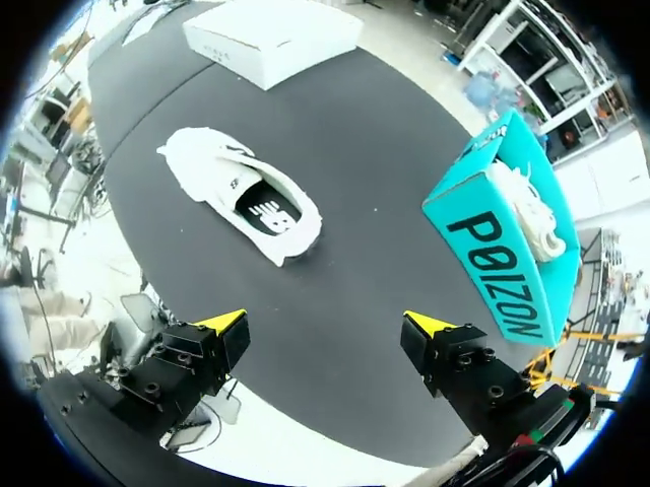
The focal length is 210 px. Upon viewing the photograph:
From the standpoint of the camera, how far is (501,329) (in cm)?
33.3

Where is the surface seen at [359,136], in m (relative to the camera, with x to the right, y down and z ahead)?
(0.056, -0.182, 0.347)

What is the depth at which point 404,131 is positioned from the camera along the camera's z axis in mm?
364

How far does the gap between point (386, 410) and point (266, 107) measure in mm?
601

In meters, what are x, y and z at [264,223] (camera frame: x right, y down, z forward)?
(-0.082, -0.021, 0.276)

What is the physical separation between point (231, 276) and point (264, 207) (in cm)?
11.2

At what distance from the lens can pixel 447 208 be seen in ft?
0.955

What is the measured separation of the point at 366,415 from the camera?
284 mm

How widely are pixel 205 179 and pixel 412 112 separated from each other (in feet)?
1.380

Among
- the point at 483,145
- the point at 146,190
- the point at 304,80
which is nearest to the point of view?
the point at 483,145

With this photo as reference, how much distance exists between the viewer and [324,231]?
316mm

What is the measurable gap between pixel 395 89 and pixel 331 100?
0.541 ft

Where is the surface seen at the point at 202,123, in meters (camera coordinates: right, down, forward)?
(-0.233, -0.218, 0.312)

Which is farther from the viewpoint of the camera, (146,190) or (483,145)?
(146,190)

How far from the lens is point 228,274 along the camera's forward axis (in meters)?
0.288

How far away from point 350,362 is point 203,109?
1.740 feet

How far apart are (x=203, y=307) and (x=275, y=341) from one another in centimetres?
12.1

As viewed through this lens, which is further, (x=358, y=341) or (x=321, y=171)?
(x=321, y=171)

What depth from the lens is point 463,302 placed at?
1.097 feet

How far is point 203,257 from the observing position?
0.938ft

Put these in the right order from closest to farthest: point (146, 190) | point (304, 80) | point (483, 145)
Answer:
point (483, 145), point (146, 190), point (304, 80)

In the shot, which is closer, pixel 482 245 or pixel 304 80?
pixel 482 245

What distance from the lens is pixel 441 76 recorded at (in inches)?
58.44
